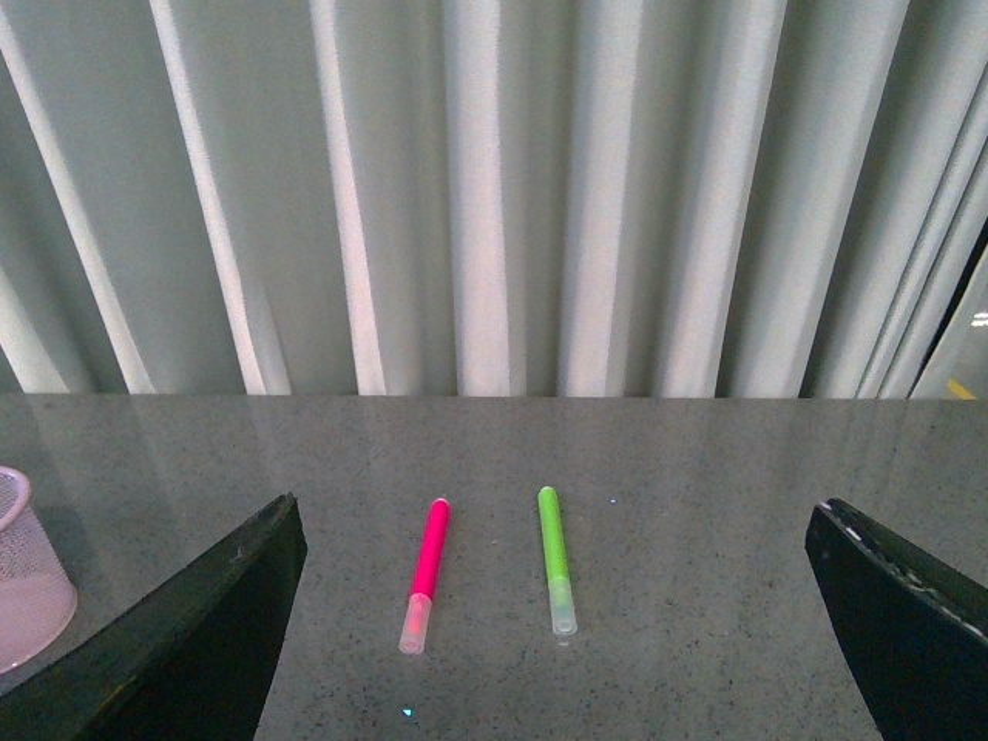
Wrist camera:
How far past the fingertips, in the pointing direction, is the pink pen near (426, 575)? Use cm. Approximately 22.8 cm
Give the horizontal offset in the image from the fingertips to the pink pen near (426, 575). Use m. 0.057 m to the left
